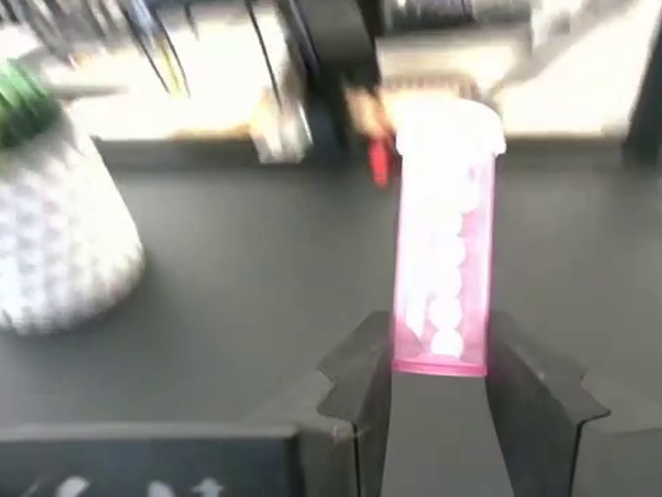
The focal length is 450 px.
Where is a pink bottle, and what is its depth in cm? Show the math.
Pixel: (450, 130)
Edge pixels: (446, 374), (450, 99)
Size in pixels = sqrt((450 - 446)**2 + (374 - 99)**2) = 275 px
True size ~ 6.1 cm
Distance from the camera = focal length * true size / size in pixels = 450 * 6.1 / 275 = 10.0 cm
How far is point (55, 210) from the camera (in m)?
0.31
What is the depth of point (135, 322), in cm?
33.8
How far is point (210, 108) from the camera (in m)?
0.60
